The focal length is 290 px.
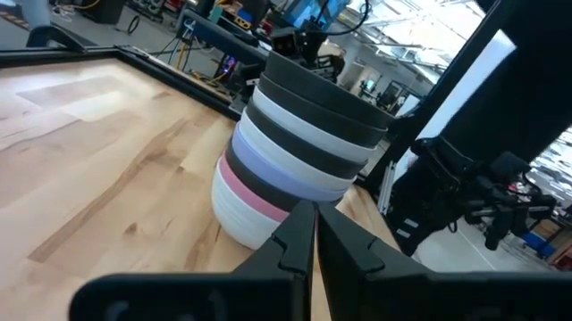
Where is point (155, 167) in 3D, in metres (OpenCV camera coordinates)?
(-0.145, 0.004, 0.315)

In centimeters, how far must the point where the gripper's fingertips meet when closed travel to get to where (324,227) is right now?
2.4

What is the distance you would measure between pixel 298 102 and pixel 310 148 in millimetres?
41

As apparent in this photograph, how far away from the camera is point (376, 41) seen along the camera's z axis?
129.80 inches

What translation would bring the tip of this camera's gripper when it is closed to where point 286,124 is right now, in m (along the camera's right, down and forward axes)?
(-0.012, -0.053, 0.143)

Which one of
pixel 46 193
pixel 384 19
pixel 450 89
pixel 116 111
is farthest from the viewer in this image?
pixel 384 19

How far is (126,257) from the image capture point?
218 mm

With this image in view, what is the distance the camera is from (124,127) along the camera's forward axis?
0.34 metres

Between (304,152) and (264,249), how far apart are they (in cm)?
18.8

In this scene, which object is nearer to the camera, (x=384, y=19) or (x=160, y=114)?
(x=160, y=114)

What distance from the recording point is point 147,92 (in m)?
0.43

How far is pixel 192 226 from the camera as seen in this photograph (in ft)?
0.91

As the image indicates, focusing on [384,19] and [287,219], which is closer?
[287,219]

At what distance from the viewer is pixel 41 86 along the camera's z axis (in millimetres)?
319

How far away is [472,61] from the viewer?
62.6 cm

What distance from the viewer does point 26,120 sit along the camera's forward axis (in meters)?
0.27

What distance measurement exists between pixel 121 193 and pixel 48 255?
0.258 feet

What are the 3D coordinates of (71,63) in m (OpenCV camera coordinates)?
(-0.295, -0.136, 0.389)

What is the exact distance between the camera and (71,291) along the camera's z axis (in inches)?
7.19

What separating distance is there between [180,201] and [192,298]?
0.28 meters

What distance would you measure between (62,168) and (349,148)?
0.826 ft

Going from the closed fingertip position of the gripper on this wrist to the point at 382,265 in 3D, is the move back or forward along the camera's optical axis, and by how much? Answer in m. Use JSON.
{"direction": "back", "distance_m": 0.049}

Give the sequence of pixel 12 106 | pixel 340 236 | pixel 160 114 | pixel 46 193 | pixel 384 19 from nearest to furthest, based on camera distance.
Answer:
pixel 340 236
pixel 46 193
pixel 12 106
pixel 160 114
pixel 384 19

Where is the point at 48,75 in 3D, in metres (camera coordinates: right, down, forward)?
(-0.286, -0.106, 0.342)

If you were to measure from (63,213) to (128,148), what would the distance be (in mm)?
110

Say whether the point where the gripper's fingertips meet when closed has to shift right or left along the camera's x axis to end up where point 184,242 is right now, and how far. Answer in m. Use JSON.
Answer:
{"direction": "left", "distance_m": 0.103}

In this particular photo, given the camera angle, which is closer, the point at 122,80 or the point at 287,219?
the point at 287,219
